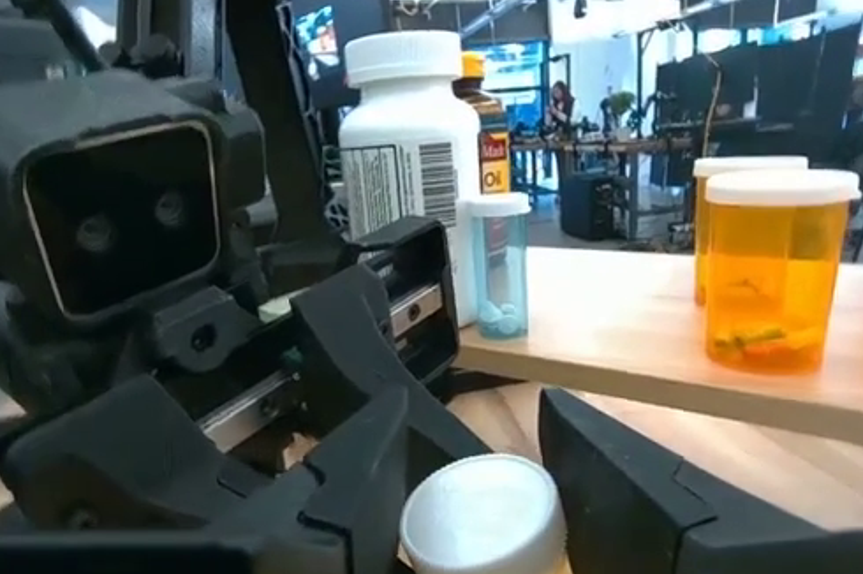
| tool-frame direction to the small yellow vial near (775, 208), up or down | up |
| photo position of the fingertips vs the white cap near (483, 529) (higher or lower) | higher |
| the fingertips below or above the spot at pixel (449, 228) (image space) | below |
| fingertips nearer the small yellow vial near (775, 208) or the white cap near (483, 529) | the white cap |
